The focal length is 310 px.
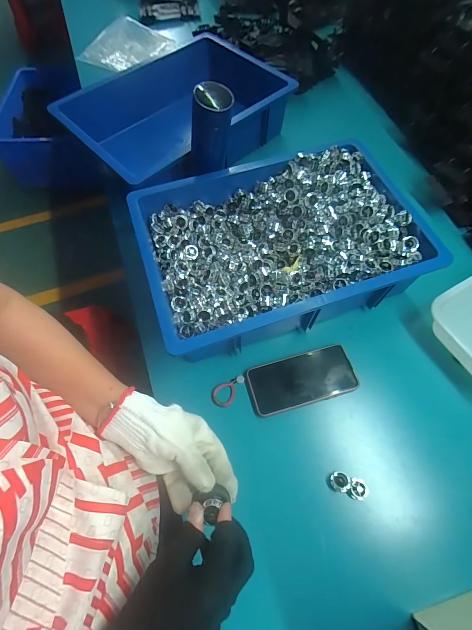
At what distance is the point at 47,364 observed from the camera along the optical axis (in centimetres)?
32.8

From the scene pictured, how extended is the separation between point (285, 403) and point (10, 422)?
0.375 meters

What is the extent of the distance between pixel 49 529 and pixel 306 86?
45.83 inches

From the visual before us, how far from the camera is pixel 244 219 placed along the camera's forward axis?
0.615 metres

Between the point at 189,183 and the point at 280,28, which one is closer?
the point at 189,183

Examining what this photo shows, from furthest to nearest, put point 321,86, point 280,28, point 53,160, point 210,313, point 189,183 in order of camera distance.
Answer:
1. point 53,160
2. point 280,28
3. point 321,86
4. point 189,183
5. point 210,313

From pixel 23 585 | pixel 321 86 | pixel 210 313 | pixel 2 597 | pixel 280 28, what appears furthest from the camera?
pixel 280 28

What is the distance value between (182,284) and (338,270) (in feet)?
0.839

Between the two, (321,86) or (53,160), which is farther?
(53,160)

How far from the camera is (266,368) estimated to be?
0.524 meters

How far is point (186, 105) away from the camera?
0.859m

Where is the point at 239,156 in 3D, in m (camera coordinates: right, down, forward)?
(0.009, -0.409, 0.812)

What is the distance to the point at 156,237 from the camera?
1.894ft

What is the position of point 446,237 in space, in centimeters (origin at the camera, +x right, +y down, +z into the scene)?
(44.9, -16.6, 67.2)

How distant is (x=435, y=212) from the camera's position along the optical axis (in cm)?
69.3

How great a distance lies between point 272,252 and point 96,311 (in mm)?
575

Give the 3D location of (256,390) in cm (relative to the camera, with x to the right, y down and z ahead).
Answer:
(3.3, 12.2, 50.6)

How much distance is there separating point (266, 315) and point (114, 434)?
0.789ft

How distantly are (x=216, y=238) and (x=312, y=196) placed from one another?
188mm

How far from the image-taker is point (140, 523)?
1.046 feet

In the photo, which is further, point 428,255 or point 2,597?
point 428,255

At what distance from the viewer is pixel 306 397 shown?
0.499 meters

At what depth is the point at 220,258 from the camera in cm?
52.0
